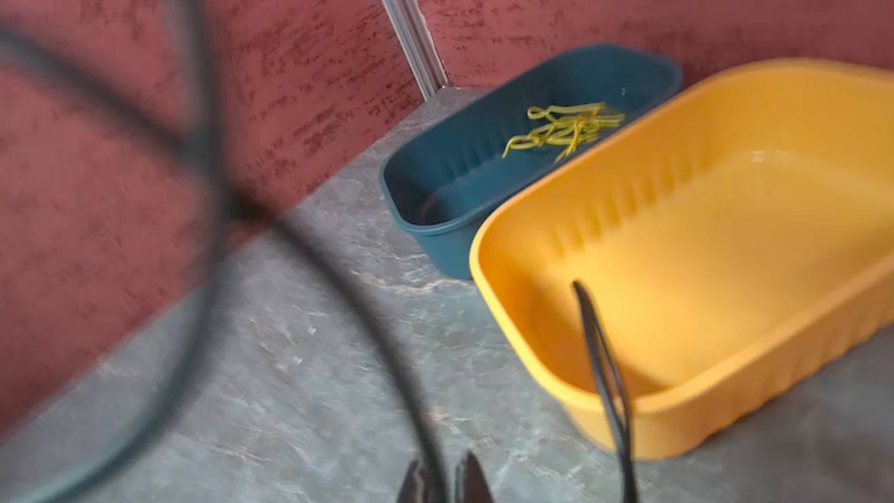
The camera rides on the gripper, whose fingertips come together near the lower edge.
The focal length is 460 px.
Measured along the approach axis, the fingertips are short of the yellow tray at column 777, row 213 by 197 millimetres.
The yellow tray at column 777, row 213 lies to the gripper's right.
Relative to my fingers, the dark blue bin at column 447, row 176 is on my right.
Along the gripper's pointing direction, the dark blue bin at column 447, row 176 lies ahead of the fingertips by 377 millimetres.
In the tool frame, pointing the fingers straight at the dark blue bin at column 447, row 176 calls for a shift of 15 millimetres to the right and 84 millimetres down.
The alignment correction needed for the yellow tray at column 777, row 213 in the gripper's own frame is 219 millimetres to the right and 38 millimetres down.
